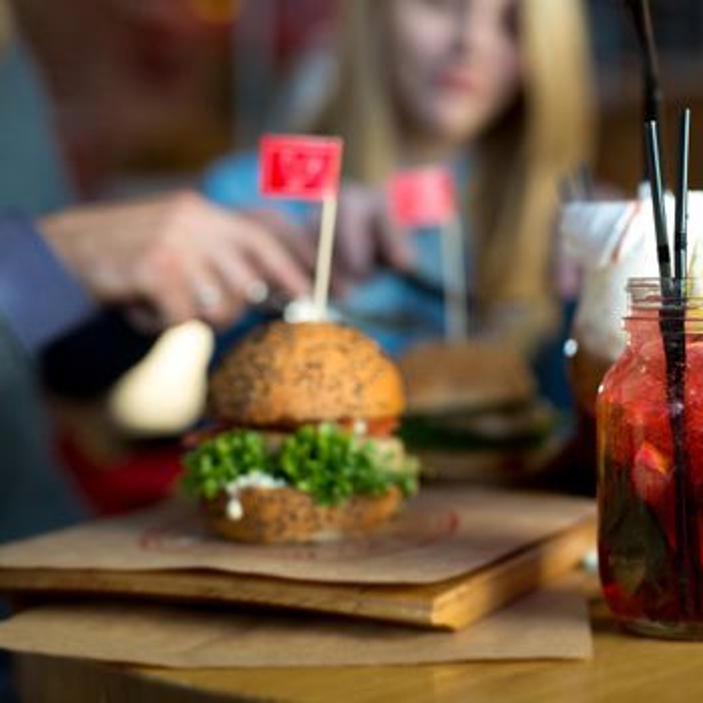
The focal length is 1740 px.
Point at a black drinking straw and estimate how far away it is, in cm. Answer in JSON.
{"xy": [677, 386], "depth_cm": 67.6}
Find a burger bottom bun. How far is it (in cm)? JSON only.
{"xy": [298, 517], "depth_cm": 79.0}
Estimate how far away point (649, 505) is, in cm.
67.4
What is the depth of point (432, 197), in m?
1.12
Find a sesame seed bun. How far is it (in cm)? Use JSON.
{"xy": [304, 378], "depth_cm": 81.8}
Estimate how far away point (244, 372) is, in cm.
82.5
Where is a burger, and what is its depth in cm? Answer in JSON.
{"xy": [302, 436], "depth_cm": 80.4}
